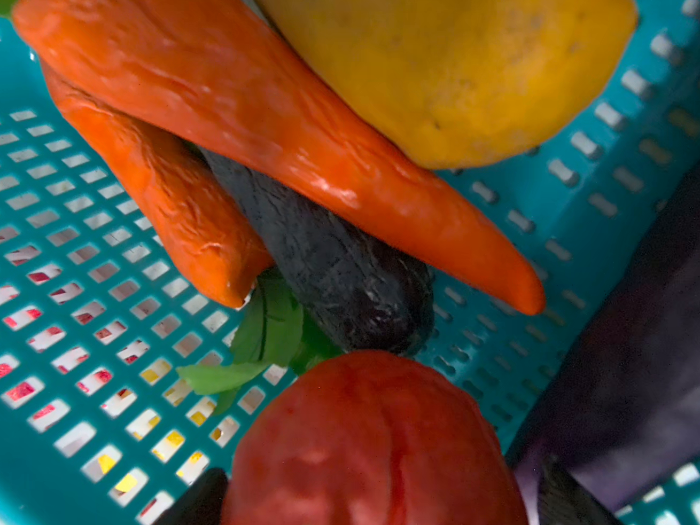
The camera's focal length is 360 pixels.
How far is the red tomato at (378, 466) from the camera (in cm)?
8.2
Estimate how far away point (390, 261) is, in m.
0.114
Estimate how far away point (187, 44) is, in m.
0.072
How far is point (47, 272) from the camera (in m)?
0.131
